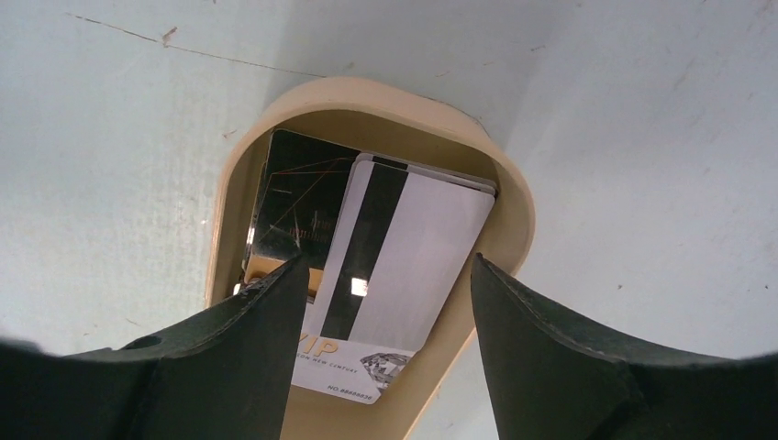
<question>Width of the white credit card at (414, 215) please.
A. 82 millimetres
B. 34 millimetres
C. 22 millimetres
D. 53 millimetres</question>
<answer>D</answer>
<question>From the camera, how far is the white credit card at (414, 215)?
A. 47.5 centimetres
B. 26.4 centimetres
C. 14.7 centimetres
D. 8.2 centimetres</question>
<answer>C</answer>
